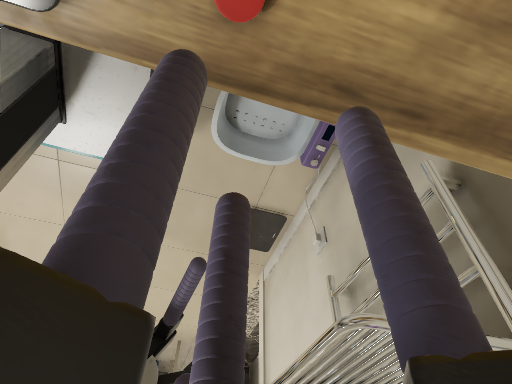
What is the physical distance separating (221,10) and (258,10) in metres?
0.026

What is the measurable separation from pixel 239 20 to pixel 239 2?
0.011 m

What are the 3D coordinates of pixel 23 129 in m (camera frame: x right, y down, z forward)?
(-0.562, -0.151, 0.806)

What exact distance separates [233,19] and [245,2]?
0.014 meters

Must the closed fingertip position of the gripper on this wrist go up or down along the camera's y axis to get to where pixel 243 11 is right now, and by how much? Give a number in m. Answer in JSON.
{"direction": "up", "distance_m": 0.102}

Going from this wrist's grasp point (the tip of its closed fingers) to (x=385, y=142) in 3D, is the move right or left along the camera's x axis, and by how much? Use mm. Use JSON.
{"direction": "right", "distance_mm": 40}

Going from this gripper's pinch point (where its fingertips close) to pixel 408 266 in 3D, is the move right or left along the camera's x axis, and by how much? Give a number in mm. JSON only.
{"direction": "right", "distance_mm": 32}

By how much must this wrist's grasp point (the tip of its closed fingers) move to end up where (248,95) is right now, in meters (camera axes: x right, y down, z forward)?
(-0.008, -0.061, 0.154)

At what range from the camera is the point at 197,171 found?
1.488 meters

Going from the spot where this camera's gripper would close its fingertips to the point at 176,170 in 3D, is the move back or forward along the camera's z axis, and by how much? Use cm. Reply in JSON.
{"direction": "back", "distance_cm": 6.5}

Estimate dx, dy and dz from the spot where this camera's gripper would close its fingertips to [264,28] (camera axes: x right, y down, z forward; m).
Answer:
(0.005, -0.101, 0.116)

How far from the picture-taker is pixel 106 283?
47 mm

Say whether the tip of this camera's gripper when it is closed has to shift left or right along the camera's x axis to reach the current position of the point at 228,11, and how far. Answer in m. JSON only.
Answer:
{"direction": "left", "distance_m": 0.020}

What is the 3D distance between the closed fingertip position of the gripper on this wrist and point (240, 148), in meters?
1.111

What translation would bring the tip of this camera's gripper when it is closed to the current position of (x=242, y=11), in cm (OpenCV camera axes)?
(-1.1, -10.2, 9.4)

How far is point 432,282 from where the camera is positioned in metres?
0.069

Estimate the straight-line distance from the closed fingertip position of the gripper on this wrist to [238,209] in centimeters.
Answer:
3.4

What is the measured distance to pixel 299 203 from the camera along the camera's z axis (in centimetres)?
161.6

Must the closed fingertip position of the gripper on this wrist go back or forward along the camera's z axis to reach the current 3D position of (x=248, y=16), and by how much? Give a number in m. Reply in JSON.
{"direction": "forward", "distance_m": 0.096}

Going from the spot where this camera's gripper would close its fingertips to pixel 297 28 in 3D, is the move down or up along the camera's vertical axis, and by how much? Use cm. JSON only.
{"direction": "up", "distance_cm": 10.1}
